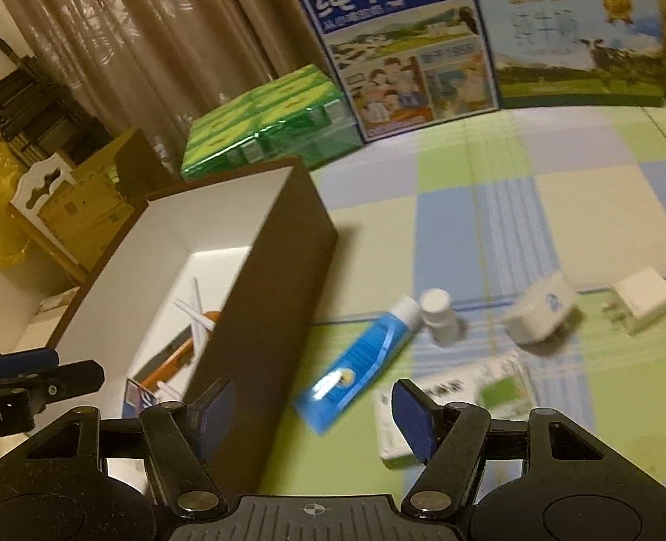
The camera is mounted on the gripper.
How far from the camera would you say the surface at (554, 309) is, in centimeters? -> ~26.2 centimeters
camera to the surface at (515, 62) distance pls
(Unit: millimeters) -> ~465 millimeters
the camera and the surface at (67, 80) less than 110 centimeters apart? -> nope
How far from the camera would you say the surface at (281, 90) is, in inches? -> ~24.9 inches
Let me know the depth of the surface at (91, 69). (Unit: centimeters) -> ~141.4 centimeters
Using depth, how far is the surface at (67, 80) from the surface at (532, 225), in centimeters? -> ~204.3 centimeters
